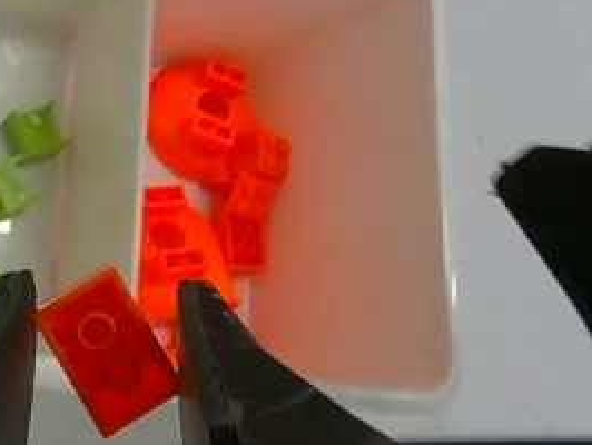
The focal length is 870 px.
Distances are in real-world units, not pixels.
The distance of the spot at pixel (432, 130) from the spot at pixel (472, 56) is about 175 millimetres.
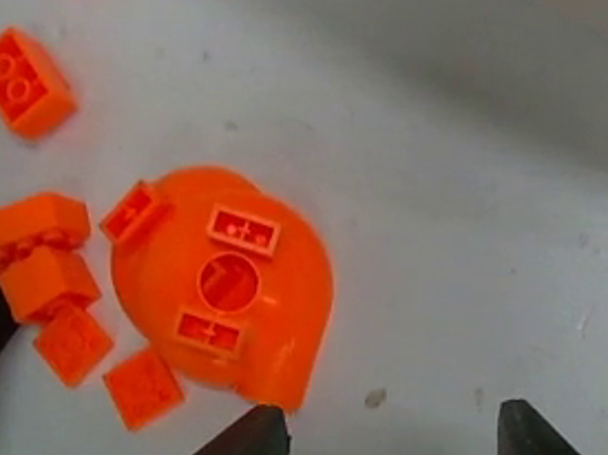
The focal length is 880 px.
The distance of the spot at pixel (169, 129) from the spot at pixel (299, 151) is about 36 millimetres.
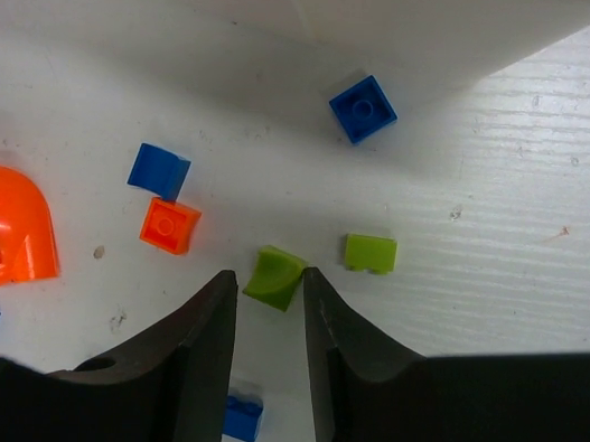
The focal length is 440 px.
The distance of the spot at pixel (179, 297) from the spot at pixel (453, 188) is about 103 millimetres.
